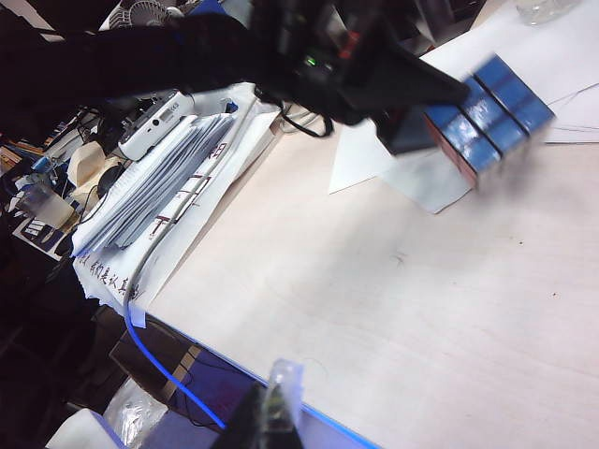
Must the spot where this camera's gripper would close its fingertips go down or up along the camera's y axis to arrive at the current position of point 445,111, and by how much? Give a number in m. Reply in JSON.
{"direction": "up", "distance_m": 0.114}

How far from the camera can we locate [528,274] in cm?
27.8

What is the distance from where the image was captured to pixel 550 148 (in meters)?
0.332

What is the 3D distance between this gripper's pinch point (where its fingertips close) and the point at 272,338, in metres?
0.305

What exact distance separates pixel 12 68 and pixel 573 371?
405mm

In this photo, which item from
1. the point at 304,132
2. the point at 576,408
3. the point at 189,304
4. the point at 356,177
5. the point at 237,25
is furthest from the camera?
the point at 304,132

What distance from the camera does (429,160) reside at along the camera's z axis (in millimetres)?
413

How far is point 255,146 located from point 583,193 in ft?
1.559

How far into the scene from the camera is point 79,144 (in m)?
1.592

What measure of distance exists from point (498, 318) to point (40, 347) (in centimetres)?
161.1

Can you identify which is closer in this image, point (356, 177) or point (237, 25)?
point (237, 25)

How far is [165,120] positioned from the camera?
80.8 cm

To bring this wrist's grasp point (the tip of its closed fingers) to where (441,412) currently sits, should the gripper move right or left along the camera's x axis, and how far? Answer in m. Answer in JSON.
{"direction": "right", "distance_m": 0.090}

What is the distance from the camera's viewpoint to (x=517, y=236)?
0.988 ft

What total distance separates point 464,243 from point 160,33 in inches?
11.15

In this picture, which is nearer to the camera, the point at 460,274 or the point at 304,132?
the point at 460,274

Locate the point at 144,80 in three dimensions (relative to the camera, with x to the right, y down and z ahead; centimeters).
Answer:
(-12.5, -11.1, 33.4)

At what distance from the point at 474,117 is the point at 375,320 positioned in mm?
164

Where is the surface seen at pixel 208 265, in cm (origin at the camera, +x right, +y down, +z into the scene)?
(-12.8, 5.6, 56.5)

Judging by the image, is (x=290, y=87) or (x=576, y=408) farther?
(x=290, y=87)

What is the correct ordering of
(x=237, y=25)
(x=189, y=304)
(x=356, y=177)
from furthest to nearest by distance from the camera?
(x=189, y=304), (x=356, y=177), (x=237, y=25)

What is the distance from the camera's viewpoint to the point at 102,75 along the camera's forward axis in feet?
1.063

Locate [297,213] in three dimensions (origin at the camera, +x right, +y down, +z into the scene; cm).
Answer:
(-0.9, -1.1, 50.6)

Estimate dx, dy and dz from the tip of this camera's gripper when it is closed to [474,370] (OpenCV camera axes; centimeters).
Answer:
(11.2, 5.3, 16.4)

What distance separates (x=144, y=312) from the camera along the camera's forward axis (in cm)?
59.6

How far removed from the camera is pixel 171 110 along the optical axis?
808mm

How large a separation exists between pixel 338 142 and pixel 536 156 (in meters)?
0.265
